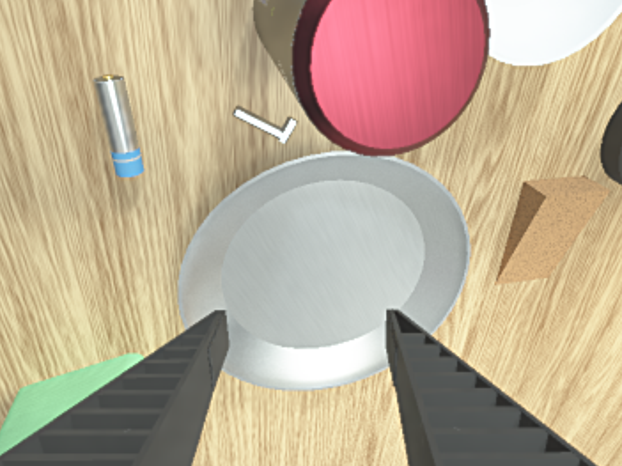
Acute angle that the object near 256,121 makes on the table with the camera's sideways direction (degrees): 31
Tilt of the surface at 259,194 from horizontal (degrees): 34
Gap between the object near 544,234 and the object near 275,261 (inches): 2
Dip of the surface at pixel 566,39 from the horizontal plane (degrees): 60
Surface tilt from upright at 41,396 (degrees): 0
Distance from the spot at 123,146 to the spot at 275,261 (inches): 5
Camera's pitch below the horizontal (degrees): 56
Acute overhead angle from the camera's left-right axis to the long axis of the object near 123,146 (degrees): 90
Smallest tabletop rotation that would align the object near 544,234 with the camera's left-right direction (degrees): 90
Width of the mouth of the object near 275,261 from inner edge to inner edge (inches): 8
